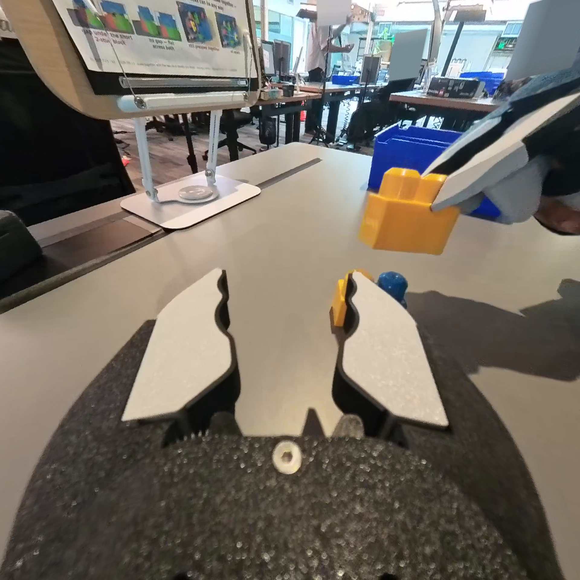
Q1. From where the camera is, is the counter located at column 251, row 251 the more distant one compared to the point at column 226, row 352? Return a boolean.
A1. true

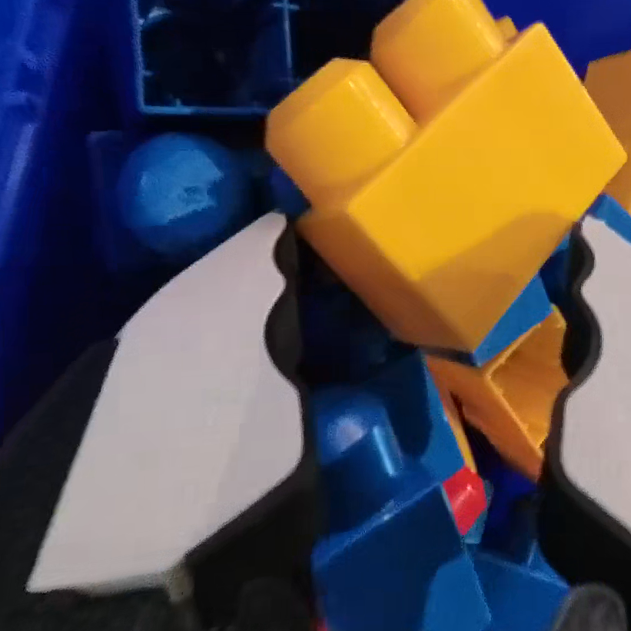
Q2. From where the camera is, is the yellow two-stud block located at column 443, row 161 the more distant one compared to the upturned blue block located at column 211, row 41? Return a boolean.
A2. false

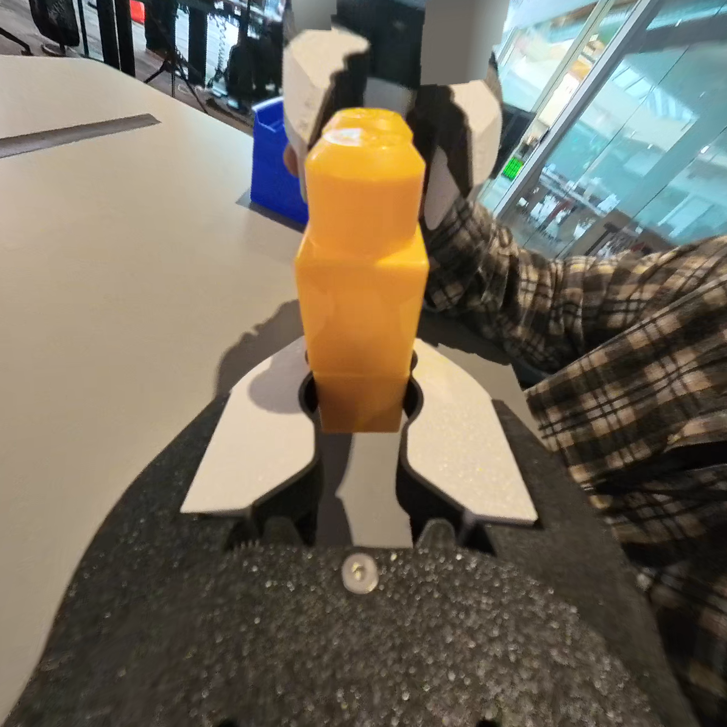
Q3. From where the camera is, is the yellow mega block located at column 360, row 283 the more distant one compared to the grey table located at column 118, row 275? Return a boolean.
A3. false

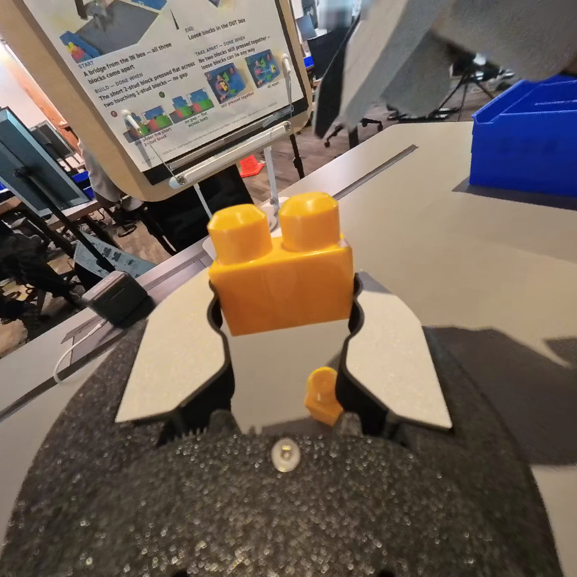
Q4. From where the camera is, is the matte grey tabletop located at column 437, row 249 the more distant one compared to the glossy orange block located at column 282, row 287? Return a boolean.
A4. true

